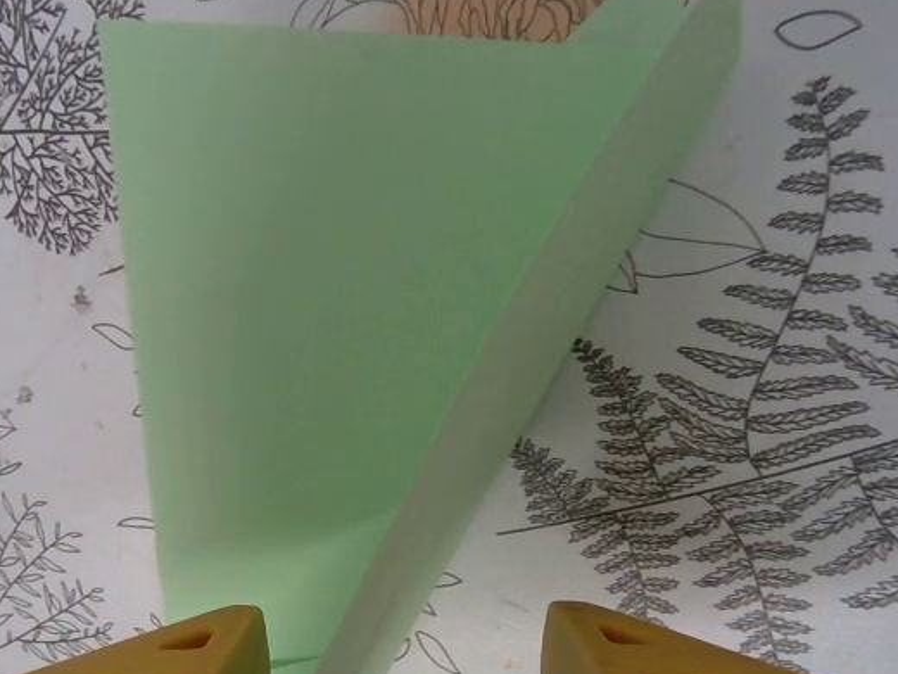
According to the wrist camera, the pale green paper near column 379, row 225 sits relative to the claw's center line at 0.049m up.
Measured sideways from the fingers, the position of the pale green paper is 0.004m left.
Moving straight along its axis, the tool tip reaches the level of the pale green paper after 0.036m.
